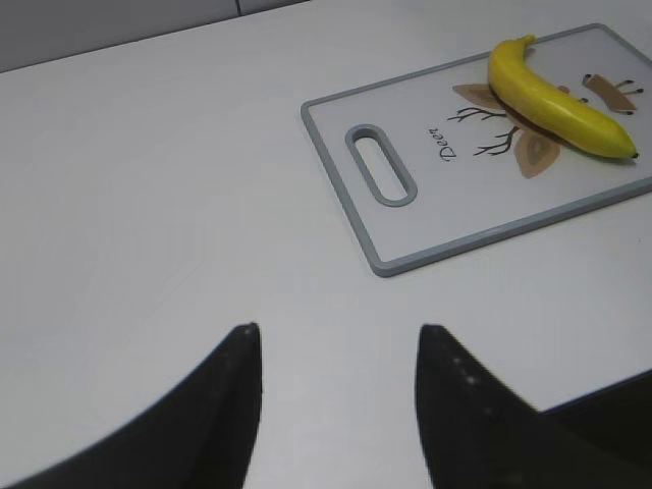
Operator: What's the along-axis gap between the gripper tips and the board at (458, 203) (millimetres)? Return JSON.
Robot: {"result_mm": 300}
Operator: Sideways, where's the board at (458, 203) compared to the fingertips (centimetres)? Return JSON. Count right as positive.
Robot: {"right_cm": 10.6}
